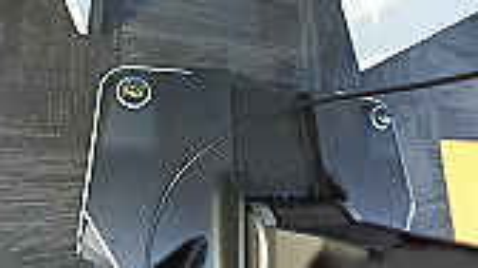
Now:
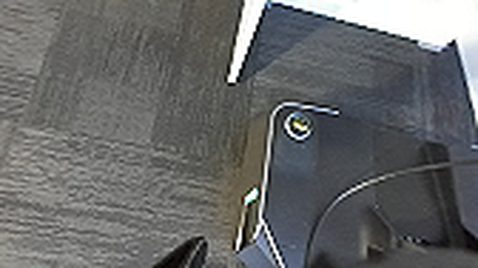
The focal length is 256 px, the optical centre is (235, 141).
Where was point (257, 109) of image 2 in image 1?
hidden
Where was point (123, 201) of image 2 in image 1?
out of view
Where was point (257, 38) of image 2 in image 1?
out of view
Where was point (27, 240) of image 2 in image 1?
out of view
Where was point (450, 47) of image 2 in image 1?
out of view
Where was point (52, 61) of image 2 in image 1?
out of view
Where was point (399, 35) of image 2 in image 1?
out of view
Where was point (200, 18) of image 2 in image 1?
out of view
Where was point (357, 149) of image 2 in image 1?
[212, 107]
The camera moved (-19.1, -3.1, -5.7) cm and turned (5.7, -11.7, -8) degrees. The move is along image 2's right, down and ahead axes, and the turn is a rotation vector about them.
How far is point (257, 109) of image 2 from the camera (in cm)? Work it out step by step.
In image 1: hidden, so can't triangulate
Depth by eye ≈ 79.4 cm
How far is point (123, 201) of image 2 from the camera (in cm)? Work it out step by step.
In image 1: out of view, so can't triangulate
Depth by eye ≈ 66.0 cm
